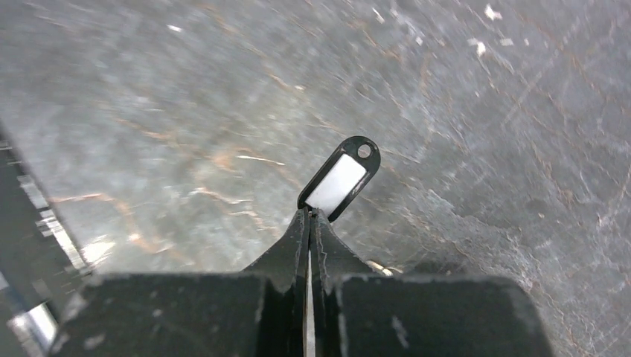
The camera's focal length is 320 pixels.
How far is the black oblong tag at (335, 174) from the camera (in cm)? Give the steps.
Real span ≈ 2.1 cm
Endpoints: (323, 165), (358, 193)
Apparent span = √((358 - 323)² + (193 - 165)²) = 45 px
Depth = focal length · real span / apparent span = 320 · 2.1 / 45 = 14.9 cm
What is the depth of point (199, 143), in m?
0.24
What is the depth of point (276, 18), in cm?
23.2
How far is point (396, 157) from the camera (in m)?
0.23
